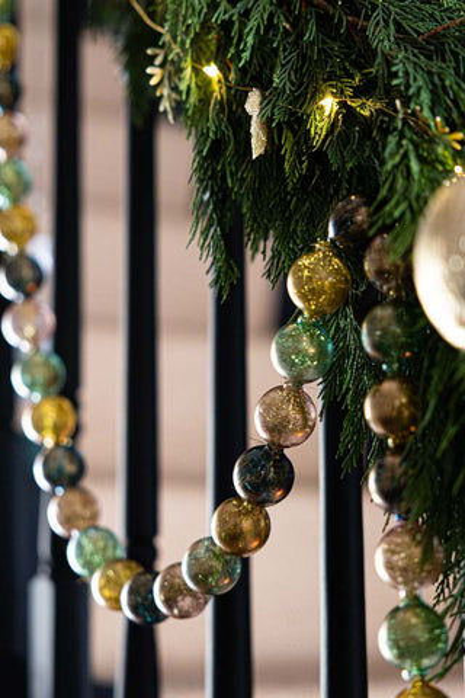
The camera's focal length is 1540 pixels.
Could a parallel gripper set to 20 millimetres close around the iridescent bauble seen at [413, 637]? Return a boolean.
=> False
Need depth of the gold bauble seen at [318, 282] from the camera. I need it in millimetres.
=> The gold bauble seen at [318, 282] lies at roughly 669 millimetres from the camera.
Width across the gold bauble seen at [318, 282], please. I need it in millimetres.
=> The span of the gold bauble seen at [318, 282] from edge to edge is 27 millimetres.
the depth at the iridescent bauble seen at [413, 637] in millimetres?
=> Measured from the camera, the iridescent bauble seen at [413, 637] is 606 millimetres away.
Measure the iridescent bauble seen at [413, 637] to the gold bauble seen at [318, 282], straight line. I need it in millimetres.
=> The actual distance between the iridescent bauble seen at [413, 637] and the gold bauble seen at [318, 282] is close to 160 millimetres.
